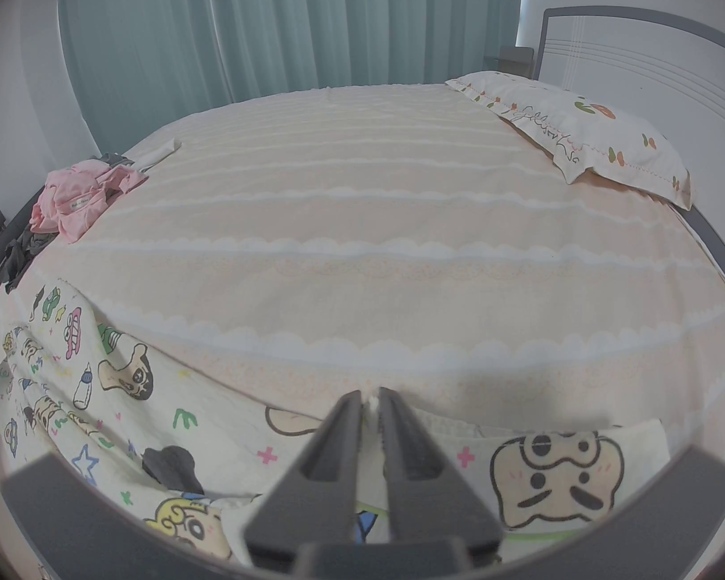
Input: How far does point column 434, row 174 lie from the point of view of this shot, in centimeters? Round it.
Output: Approximately 22 cm.
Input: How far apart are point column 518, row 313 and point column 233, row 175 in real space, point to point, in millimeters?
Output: Approximately 345 mm.
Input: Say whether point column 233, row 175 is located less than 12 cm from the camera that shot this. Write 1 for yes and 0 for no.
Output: 0
